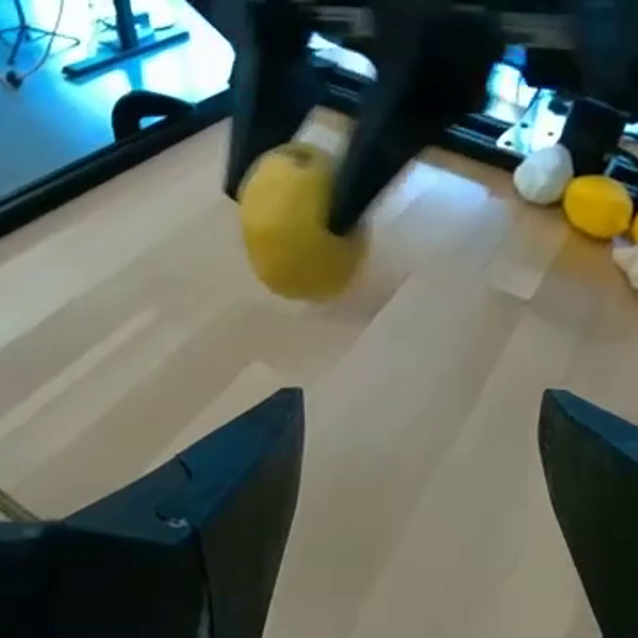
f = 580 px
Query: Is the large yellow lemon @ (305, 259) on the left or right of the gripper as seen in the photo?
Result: left
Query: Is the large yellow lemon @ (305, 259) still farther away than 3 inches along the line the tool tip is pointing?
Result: yes
